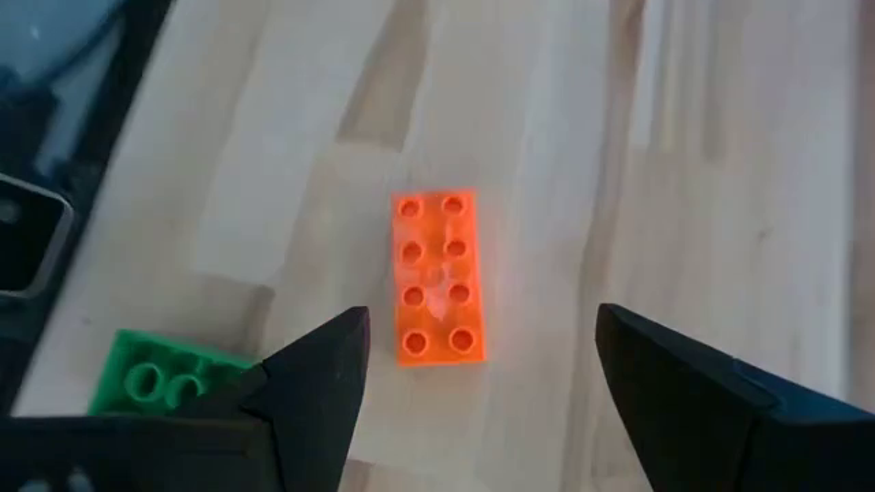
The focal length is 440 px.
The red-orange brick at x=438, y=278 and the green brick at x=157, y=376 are 4 inches apart.
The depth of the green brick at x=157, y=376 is 6 inches.
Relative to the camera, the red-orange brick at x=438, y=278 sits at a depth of 6 inches.
